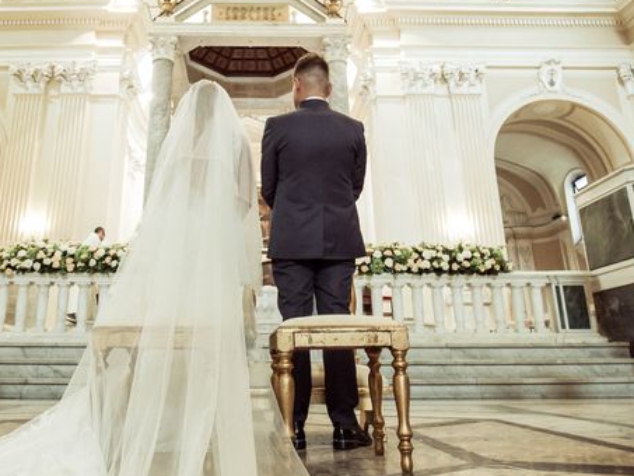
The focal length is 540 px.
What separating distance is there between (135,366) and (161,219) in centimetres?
58

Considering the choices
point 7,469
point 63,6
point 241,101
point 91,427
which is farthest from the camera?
point 63,6

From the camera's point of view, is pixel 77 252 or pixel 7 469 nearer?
pixel 7 469

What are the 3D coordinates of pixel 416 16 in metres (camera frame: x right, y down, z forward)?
(2.27, -5.13, 12.34)

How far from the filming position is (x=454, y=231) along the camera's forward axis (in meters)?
11.3

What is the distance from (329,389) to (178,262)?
127cm

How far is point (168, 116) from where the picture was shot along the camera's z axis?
8.69m

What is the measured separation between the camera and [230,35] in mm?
8551

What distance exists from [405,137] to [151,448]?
10860 millimetres

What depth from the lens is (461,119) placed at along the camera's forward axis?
1196 cm

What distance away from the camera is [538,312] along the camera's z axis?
7816 mm

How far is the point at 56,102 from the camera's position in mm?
11202

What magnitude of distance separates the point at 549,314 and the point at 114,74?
982cm

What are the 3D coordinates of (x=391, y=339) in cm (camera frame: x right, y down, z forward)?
(32, 45, 247)

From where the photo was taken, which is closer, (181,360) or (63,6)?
(181,360)

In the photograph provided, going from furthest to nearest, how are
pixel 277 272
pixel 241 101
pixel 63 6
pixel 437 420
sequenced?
pixel 63 6 > pixel 241 101 > pixel 437 420 > pixel 277 272

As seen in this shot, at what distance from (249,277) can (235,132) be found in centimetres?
65

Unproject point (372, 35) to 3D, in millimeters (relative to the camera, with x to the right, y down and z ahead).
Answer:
(1282, -4703, 12349)

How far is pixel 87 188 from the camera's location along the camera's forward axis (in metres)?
10.8

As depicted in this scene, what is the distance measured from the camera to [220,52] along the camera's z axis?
944 cm

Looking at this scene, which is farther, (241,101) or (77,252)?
(241,101)

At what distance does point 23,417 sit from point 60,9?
10742mm

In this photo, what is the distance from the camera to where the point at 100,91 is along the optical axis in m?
11.4
